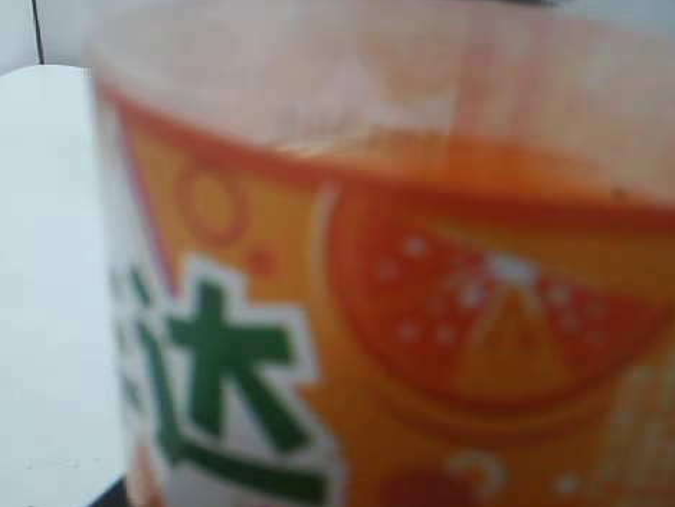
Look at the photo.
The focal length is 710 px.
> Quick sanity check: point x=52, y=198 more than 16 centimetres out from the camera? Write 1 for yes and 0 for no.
1
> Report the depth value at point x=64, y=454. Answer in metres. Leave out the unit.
0.225
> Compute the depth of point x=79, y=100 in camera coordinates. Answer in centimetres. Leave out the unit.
56.5
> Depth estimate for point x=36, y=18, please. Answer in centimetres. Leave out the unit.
65.0
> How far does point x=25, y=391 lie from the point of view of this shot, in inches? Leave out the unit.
9.9
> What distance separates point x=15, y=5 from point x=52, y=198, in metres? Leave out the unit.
0.314
